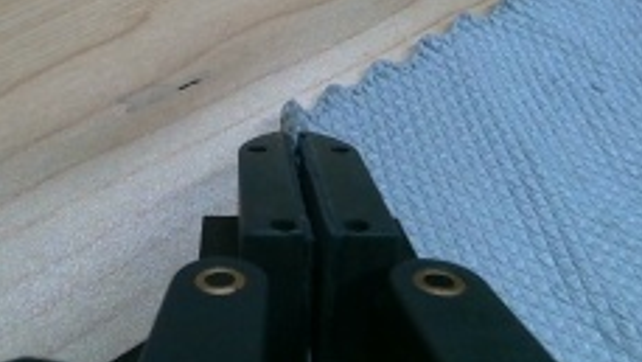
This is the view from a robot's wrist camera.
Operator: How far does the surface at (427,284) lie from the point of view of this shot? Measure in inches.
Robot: around 2.9 in
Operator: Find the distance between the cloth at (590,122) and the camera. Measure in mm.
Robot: around 143 mm
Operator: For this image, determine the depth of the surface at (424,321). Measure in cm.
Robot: around 6.7 cm
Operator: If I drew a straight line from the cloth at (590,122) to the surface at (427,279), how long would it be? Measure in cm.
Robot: around 8.6 cm
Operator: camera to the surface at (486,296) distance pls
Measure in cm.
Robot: around 7.1 cm
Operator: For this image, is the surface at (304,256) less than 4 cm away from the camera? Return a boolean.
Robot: false
